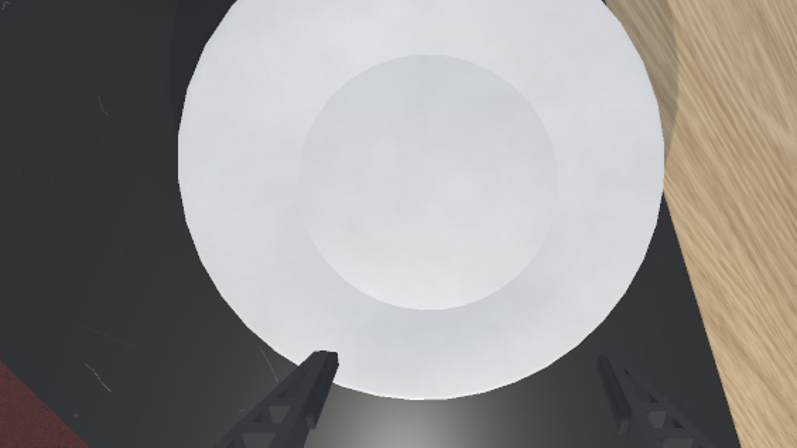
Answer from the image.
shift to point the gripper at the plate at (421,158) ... Left 2.6 cm and up 0.9 cm.
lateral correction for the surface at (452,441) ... Left.
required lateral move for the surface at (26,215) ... Left.
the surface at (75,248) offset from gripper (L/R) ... Left 22.3 cm.
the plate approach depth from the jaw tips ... 16.4 cm.
